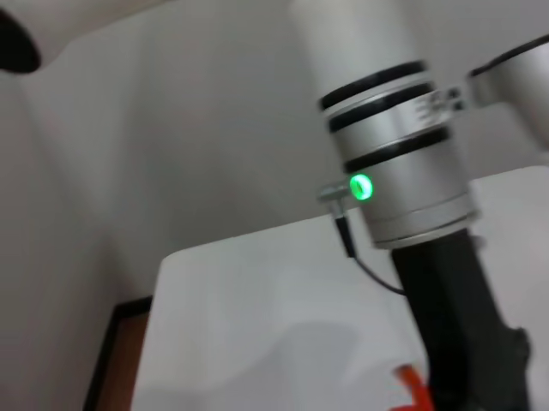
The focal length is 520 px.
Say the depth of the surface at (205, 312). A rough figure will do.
The surface at (205, 312) sits about 61 centimetres away.

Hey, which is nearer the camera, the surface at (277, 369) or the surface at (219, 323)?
That's the surface at (277, 369).

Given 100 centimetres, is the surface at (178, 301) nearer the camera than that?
yes

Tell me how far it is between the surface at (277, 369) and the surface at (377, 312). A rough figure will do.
About 12 centimetres, straight-line.

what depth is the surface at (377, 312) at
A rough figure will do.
54 centimetres from the camera.

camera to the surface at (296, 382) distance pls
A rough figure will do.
I'd say 47 centimetres.

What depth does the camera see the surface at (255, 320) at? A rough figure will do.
Roughly 57 centimetres from the viewpoint.

